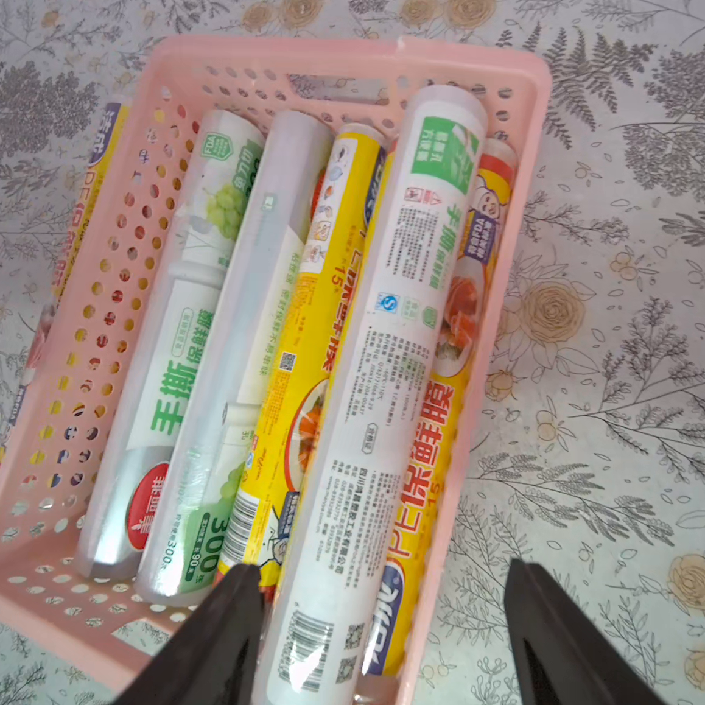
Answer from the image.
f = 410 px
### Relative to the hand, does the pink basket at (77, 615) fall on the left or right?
Left.

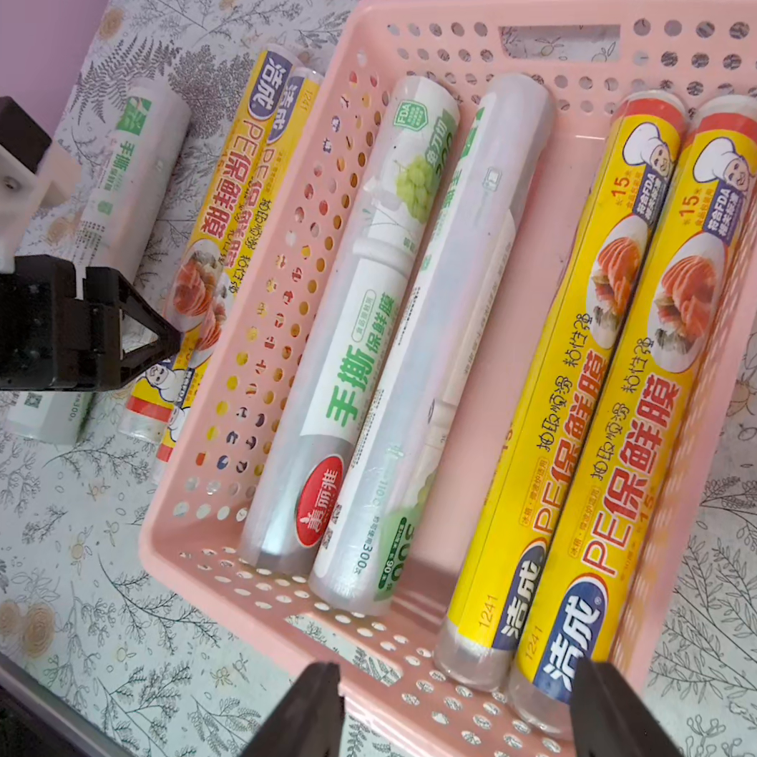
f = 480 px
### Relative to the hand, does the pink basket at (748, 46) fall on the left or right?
Right.

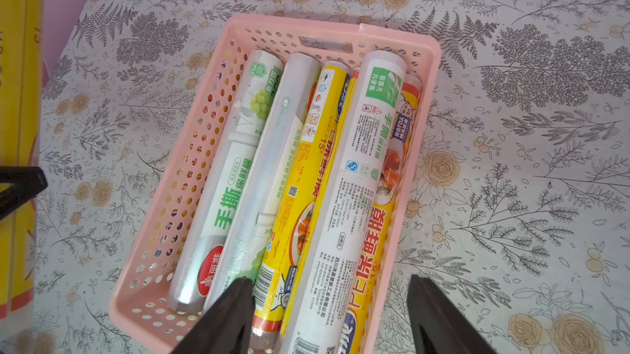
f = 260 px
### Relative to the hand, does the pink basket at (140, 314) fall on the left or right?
Left.

